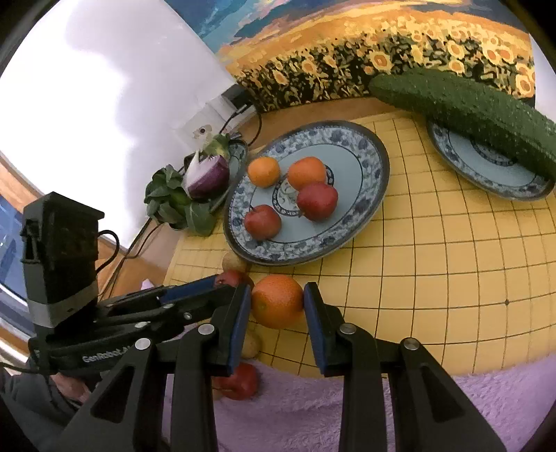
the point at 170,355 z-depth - 6 cm
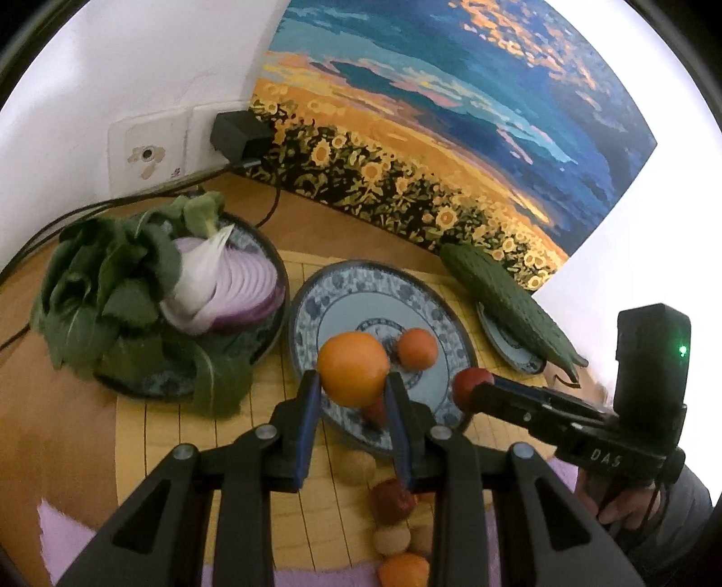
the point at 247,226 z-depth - 22 cm
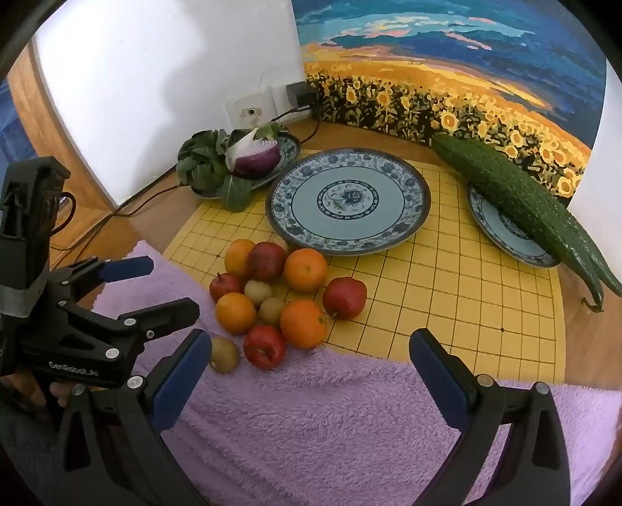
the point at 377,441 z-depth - 12 cm
